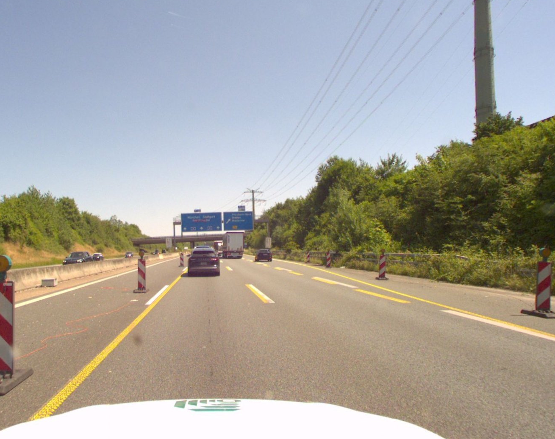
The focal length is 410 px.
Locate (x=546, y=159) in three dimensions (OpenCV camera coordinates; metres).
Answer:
(14.13, -3.08, 25.78)

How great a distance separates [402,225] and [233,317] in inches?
1089

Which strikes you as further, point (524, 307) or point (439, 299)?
point (439, 299)

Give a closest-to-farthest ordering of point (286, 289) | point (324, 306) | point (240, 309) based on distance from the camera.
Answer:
1. point (240, 309)
2. point (324, 306)
3. point (286, 289)

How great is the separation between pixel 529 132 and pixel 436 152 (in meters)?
8.48

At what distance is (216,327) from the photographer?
25.4 feet

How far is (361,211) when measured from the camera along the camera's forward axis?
37439mm

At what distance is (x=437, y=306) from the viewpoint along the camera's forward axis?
36.9ft

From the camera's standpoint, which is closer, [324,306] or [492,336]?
[492,336]

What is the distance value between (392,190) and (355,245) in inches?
295

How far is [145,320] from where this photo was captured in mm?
8417

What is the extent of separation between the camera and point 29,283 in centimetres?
1524

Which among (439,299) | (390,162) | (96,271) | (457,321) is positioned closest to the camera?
(457,321)

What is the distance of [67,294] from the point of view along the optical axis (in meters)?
13.0

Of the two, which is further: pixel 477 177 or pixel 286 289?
pixel 477 177

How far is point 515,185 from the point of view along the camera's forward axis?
2354cm

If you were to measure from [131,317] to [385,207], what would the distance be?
29.9 metres

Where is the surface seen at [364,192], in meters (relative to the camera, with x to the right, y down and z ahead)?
(9.22, -2.87, 50.03)

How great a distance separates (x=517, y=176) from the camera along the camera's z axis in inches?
1028

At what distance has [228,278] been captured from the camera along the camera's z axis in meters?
20.3

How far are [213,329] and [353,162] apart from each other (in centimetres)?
5386

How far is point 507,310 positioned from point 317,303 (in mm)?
4302

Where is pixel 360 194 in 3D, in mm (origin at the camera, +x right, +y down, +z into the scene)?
(9558, -2883, 54041)
